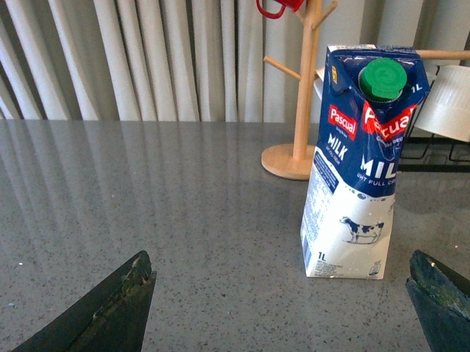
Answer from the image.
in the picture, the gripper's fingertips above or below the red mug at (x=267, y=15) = below
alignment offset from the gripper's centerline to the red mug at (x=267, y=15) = right: 0.8 in; up: 2.6 in
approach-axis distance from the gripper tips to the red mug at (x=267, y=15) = 16.2 in
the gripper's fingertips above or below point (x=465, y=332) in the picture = above
